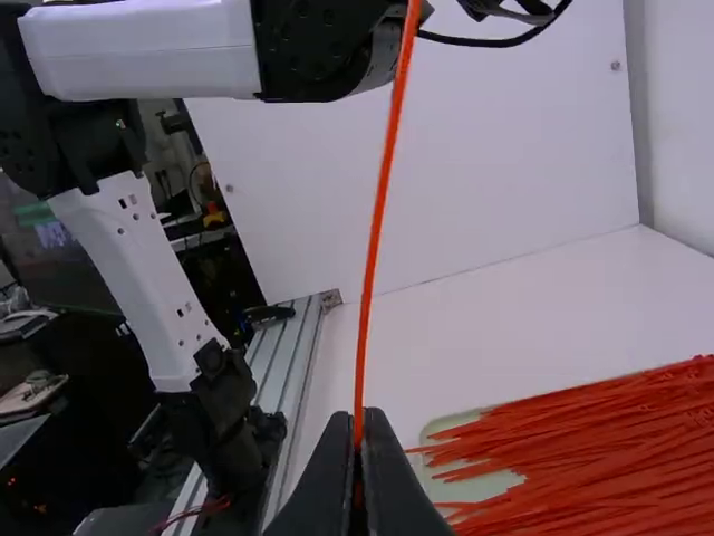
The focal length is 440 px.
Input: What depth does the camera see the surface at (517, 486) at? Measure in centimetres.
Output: about 42.0 cm
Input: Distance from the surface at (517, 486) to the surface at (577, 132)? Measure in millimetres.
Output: about 645 mm
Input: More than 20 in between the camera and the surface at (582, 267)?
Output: yes
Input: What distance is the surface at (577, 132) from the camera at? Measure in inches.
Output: about 31.3 in
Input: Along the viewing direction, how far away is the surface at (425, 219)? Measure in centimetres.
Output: about 85.9 cm
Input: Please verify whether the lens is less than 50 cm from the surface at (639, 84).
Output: no
